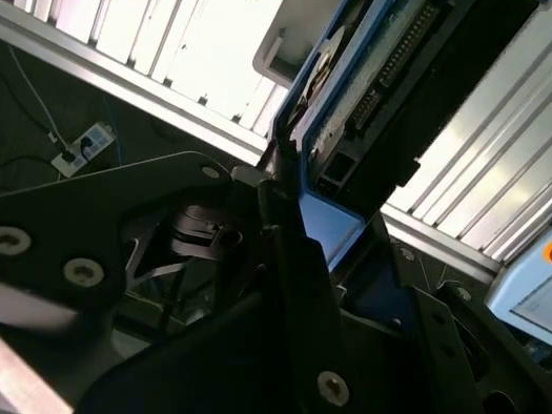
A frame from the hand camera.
The camera is separated from the spot at x=210, y=336 by 7.2 cm.
Measured from the camera, the spot at x=536, y=234 is 51.6 cm away.
Of the spot at x=468, y=184 and the spot at x=347, y=160, the shallower in depth is the spot at x=347, y=160.
Measured point to point, the spot at x=269, y=83 and the spot at x=468, y=184 are 26.0 cm apart.
